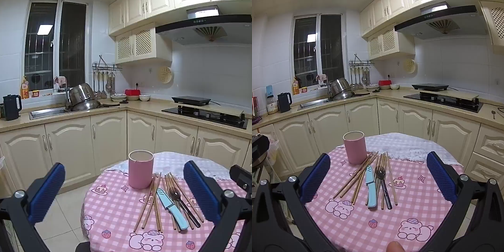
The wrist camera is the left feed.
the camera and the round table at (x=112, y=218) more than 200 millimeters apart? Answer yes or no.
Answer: yes
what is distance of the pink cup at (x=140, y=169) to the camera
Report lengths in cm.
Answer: 42.8 centimeters
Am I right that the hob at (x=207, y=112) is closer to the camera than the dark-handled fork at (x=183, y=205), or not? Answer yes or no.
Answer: no
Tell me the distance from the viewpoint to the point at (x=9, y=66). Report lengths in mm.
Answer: 1100 millimeters
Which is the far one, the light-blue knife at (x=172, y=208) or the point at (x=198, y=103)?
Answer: the point at (x=198, y=103)
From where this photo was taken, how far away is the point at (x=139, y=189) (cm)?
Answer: 44.8 centimeters
